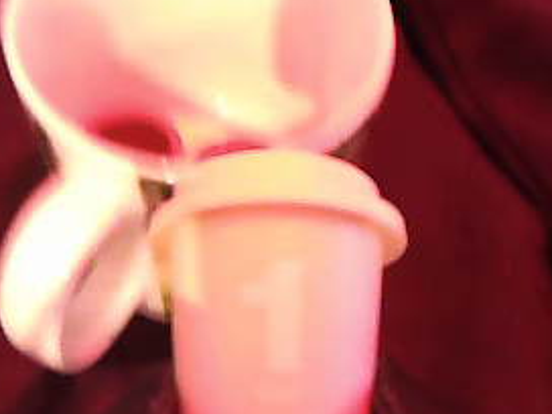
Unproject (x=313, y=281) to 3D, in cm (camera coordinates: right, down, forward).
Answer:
(0.5, 1.0, 11.8)

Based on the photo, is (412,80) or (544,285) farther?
(412,80)

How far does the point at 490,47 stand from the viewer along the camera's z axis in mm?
278

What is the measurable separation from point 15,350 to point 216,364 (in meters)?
0.13

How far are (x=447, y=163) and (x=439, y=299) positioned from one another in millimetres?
45

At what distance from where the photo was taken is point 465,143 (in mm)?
273

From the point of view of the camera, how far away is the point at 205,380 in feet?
0.38

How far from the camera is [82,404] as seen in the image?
22.5 cm

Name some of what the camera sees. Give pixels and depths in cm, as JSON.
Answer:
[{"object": "pale cream capsule", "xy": [277, 325], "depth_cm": 11.5}]

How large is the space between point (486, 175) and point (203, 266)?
0.16 m

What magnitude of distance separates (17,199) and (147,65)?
2.00 inches

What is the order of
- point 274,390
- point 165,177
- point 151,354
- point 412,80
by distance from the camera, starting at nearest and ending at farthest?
point 274,390 < point 165,177 < point 151,354 < point 412,80

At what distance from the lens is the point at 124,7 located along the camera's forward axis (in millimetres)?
221

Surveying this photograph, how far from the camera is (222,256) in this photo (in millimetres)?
119

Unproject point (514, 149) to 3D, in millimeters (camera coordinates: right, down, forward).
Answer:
(68, -17, 267)

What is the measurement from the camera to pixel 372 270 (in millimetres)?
127

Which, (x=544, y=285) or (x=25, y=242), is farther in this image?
(x=544, y=285)

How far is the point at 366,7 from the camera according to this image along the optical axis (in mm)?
200
